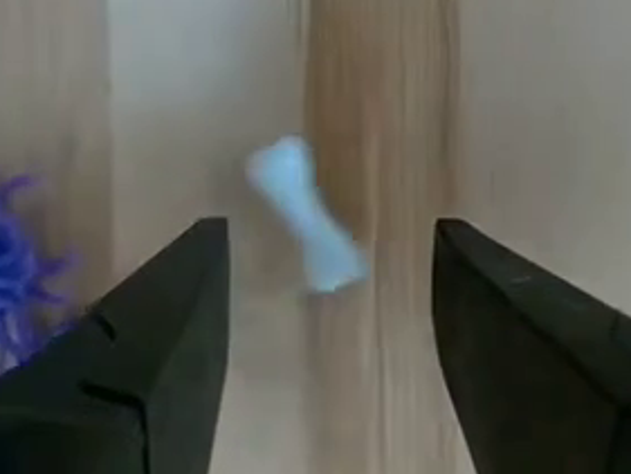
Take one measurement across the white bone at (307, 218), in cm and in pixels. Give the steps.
Real size ≈ 2.6 cm
Edges: (271, 147), (342, 287)
Size in pixels = √((342 − 271)² + (287 − 147)²) = 157 px
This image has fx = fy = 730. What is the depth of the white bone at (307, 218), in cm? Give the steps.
Distance from the camera = focal length × real size / size in pixels = 730 × 2.6 / 157 = 12.1 cm
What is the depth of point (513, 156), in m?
0.116
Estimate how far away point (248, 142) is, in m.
0.118
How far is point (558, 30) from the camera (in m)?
0.113
